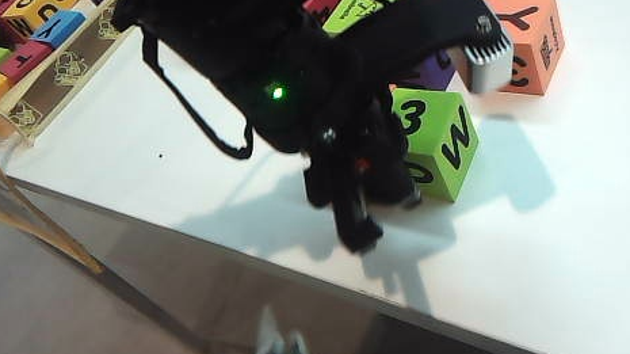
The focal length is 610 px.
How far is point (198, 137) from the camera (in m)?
0.553
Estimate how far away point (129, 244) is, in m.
1.566
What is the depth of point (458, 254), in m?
0.375
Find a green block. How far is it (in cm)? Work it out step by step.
Pixel: (436, 121)
Edge pixels: (427, 91), (454, 200)
Apparent size = sqrt((454 - 427)^2 + (200 - 91)^2) = 112 px
Actual size ≈ 7.3 cm
Depth = focal length * actual size / apparent size = 610 * 7.3 / 112 = 39.8 cm
